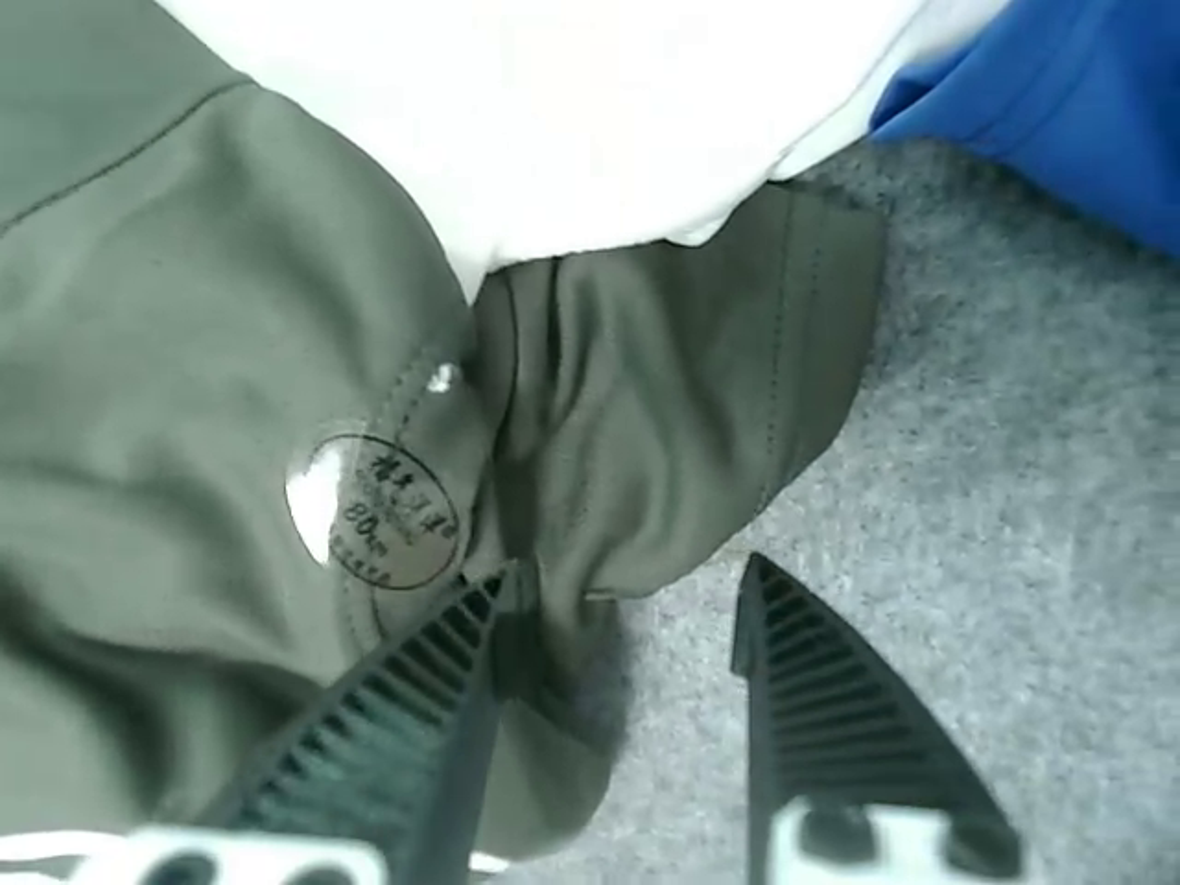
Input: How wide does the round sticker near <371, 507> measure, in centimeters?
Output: Approximately 3 centimeters.
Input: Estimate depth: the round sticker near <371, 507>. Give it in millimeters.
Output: Depth: 140 millimeters.
